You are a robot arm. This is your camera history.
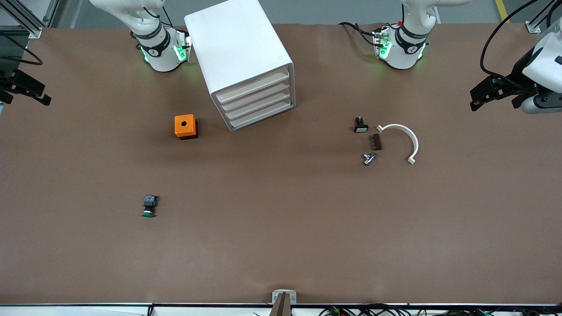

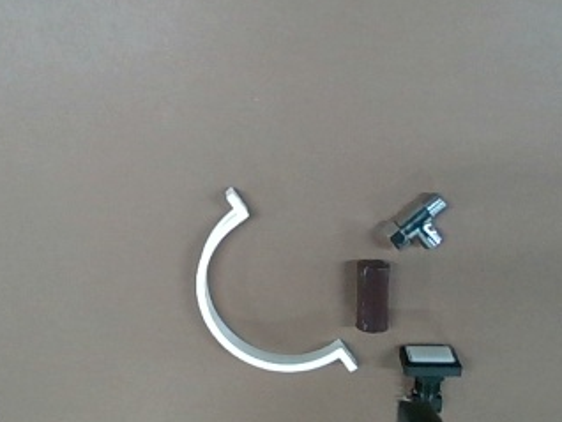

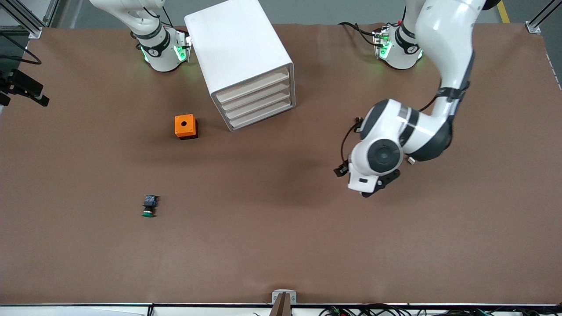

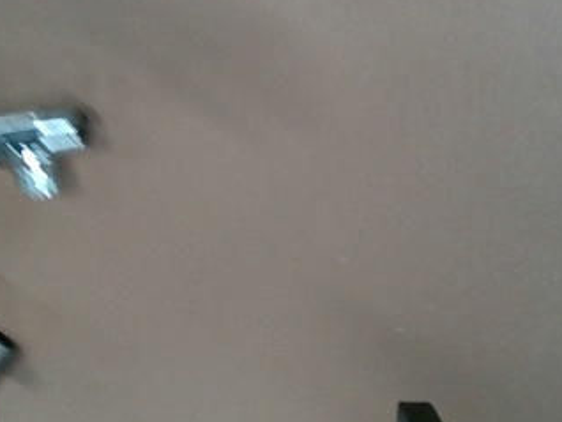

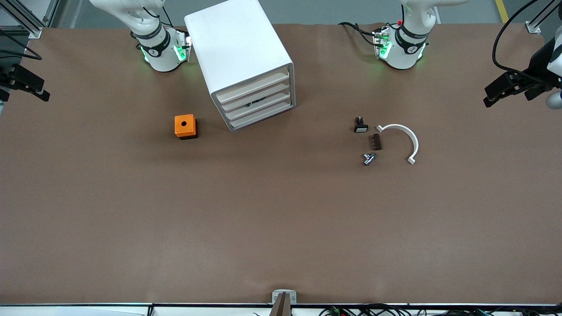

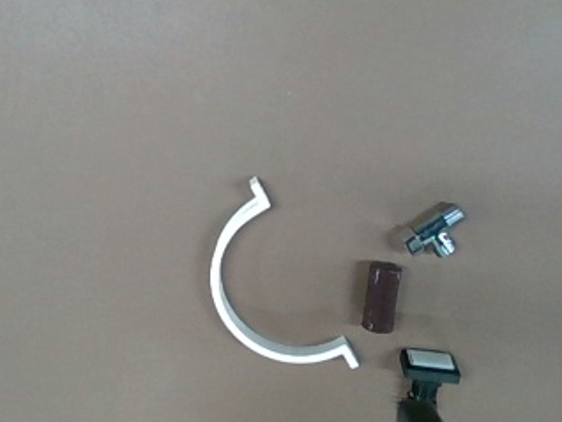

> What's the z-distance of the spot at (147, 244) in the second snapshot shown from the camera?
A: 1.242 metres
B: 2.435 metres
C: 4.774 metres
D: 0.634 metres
D
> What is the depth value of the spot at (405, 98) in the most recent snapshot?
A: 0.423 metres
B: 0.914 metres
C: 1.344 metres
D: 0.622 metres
D
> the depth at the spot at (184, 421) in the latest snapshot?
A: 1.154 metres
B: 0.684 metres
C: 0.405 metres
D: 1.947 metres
B
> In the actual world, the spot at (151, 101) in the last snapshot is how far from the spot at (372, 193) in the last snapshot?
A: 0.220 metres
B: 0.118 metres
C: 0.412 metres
A
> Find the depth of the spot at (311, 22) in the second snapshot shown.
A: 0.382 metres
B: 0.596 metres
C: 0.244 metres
B
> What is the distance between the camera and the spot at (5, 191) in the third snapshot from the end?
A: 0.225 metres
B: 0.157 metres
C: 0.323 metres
C
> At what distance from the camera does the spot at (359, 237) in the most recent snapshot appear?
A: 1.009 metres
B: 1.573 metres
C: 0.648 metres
C
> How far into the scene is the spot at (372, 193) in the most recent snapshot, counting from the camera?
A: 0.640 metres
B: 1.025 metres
A
